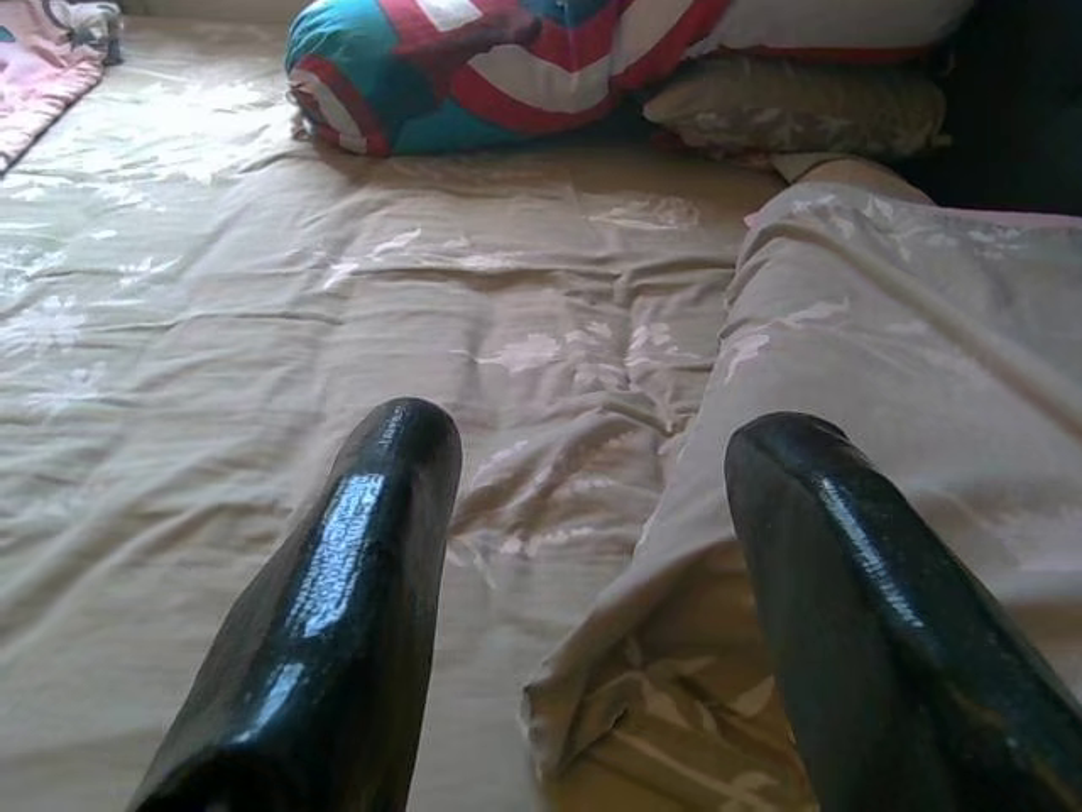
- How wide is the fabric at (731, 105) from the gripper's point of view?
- approximately 10.9 centimetres
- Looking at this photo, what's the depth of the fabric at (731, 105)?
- approximately 86.7 centimetres
